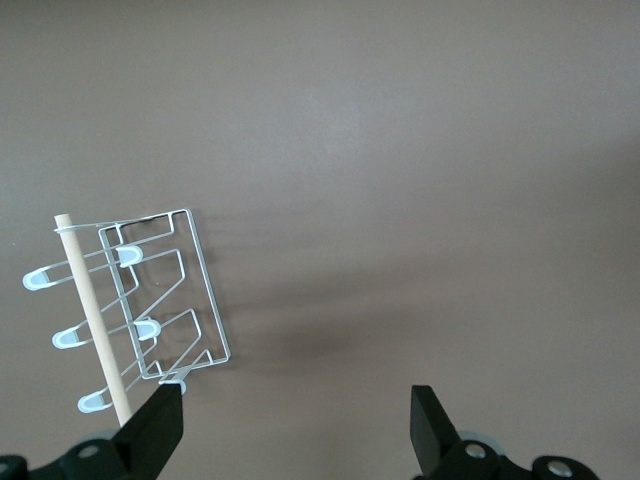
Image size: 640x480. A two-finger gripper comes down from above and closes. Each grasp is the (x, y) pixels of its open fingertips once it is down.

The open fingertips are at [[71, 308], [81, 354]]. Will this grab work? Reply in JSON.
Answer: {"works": true}

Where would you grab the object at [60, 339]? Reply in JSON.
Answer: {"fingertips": [[69, 318], [89, 348]]}

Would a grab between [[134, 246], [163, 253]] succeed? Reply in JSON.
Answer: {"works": false, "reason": "finger_hits_object"}

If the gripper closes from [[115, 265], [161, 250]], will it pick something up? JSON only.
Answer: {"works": true}

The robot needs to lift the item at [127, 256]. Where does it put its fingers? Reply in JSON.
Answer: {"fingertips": [[129, 235], [142, 268]]}

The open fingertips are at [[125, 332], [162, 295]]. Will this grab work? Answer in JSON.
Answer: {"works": false, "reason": "slips"}

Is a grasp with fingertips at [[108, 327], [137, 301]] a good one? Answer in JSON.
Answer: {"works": false, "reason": "misses"}

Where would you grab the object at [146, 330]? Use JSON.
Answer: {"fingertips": [[138, 306], [164, 338]]}

